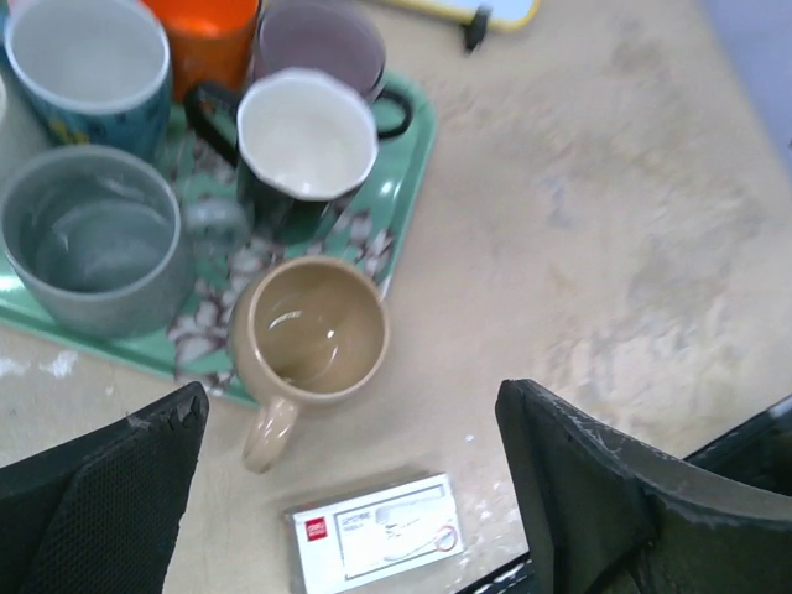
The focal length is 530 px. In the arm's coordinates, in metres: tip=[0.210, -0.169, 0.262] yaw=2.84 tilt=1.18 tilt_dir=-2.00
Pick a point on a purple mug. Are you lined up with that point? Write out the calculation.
Purple mug: at (316, 34)
Where the gripper would land if lowered straight down: (284, 437)
Gap right in the image ≈ 0.002 m
Gap up in the image ≈ 0.283 m
Image right, in the arm's axes = (cos(yaw), sin(yaw)) = (cos(2.84), sin(2.84)) = (-0.955, 0.297)
Image up, in the arm's axes = (-sin(yaw), cos(yaw)) = (-0.297, -0.955)
Move = gap right × image right + gap up × image up = 0.002 × (-0.955, 0.297) + 0.283 × (-0.297, -0.955) = (-0.086, -0.270) m
New position = tip + move = (0.210, -0.169) + (-0.086, -0.270) = (0.124, -0.439) m
Distance to move = √((-0.086)² + (-0.270)²) = 0.283 m
Lined up (within 0.02 m)? 0.283 ≥ 0.02, so no
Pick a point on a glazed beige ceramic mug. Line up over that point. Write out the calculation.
Glazed beige ceramic mug: at (308, 318)
Where the gripper would land if lowered straight down: (284, 437)
Gap right in the image ≈ 0.018 m
Gap up in the image ≈ 0.087 m
Image right, in the arm's axes = (cos(yaw), sin(yaw)) = (cos(2.84), sin(2.84)) = (-0.955, 0.297)
Image up, in the arm's axes = (-sin(yaw), cos(yaw)) = (-0.297, -0.955)
Move = gap right × image right + gap up × image up = 0.018 × (-0.955, 0.297) + 0.087 × (-0.297, -0.955) = (-0.043, -0.078) m
New position = tip + move = (0.210, -0.169) + (-0.043, -0.078) = (0.167, -0.247) m
Distance to move = √((-0.043)² + (-0.078)²) = 0.089 m
Lined up before the move (within 0.02 m)? 0.089 ≥ 0.02, so no
